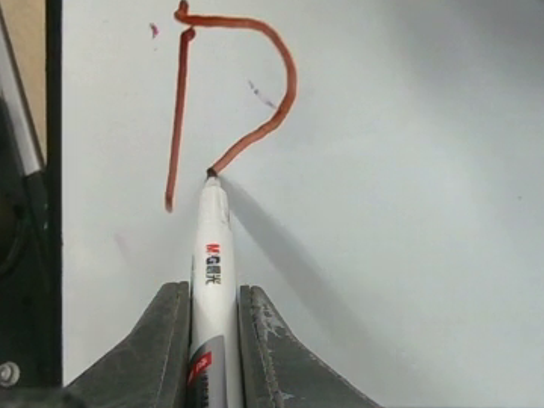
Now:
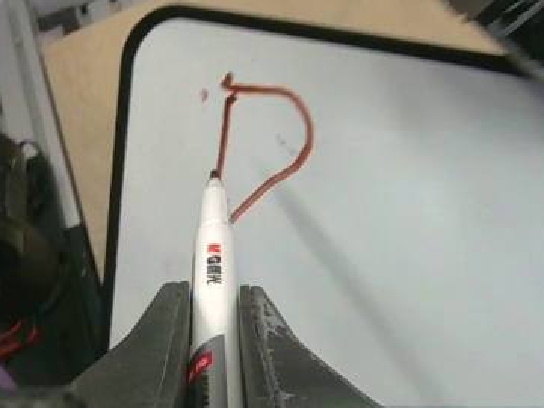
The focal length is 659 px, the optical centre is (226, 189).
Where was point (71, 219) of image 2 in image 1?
[30, 165]
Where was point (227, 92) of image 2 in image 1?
[182, 26]
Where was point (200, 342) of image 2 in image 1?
moved
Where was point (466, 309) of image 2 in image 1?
[495, 305]
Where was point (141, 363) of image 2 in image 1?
on the gripper
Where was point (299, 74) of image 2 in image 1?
out of view
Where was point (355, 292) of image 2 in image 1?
[353, 281]
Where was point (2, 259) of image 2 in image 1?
out of view
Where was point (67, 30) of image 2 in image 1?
out of view
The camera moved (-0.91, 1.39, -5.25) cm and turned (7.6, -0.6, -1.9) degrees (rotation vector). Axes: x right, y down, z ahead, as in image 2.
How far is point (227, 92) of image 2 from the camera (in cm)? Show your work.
Match in image 1: (182, 26)
Lens distortion: small
Without the rotation = (182, 26) rotated by (-7.6, 0.6, 1.9) degrees = (194, 115)
Shift in x = 194 - 227 = -33 px
Pixels from centre = 194 - 226 = -32 px
Depth = (focal length · move right - pixels from centre · move ahead) / shift = (659 · (-0.91) - (-32) · (-5.25)) / (-33) = (-599.69 - 168) / (-33) = -767.69 / (-33) = 23.3 cm
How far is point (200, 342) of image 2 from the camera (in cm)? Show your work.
Match in image 1: it moved, so can't triangulate
Depth ≈ 11.6 cm
